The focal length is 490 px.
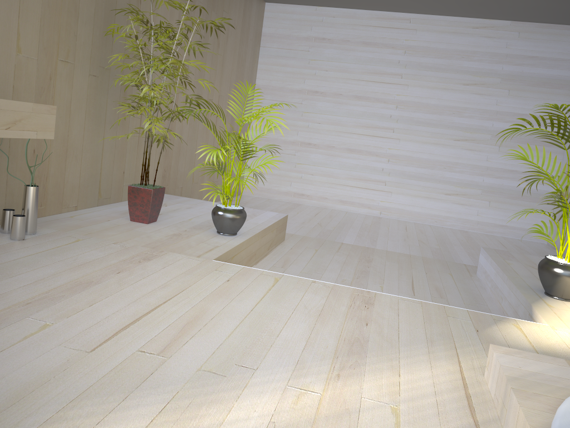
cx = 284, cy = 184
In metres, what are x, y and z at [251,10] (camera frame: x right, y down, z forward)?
(-0.48, -2.48, 7.04)

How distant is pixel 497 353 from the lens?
1.73 meters

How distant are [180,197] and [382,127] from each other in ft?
11.6

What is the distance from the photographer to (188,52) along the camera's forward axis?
12.6ft

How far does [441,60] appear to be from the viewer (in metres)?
7.13

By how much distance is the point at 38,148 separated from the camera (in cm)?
328

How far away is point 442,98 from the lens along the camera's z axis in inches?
282

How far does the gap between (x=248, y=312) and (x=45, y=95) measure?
2150 mm

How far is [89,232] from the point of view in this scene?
3159 millimetres

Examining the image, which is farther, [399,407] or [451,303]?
[451,303]

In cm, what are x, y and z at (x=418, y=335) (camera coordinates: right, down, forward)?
(58, 65, 214)

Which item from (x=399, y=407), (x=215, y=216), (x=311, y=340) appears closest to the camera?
(x=399, y=407)

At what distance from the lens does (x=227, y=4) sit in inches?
242

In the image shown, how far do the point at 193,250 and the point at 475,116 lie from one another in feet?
17.7

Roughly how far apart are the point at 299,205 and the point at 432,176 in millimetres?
2025

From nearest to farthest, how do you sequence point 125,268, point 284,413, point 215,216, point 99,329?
point 284,413, point 99,329, point 125,268, point 215,216

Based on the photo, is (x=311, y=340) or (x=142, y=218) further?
(x=142, y=218)

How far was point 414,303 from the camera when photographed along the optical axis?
8.46 ft

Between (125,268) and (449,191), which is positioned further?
(449,191)

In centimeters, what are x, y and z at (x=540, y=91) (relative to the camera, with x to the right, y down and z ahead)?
(357, -130, 687)

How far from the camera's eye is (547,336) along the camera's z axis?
2.33 metres

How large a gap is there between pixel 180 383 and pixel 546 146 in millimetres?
6817

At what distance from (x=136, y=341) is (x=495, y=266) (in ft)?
10.0
